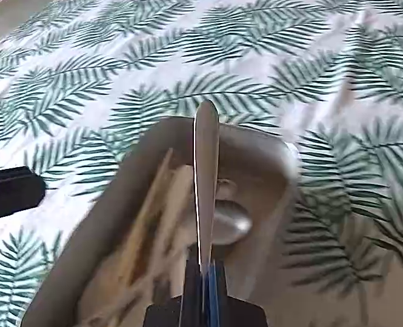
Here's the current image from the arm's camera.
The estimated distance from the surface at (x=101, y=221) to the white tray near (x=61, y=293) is 6.0 centimeters.
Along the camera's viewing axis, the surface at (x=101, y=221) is 25.6 centimeters out.
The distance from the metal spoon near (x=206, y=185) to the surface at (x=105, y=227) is 14.4 centimeters.
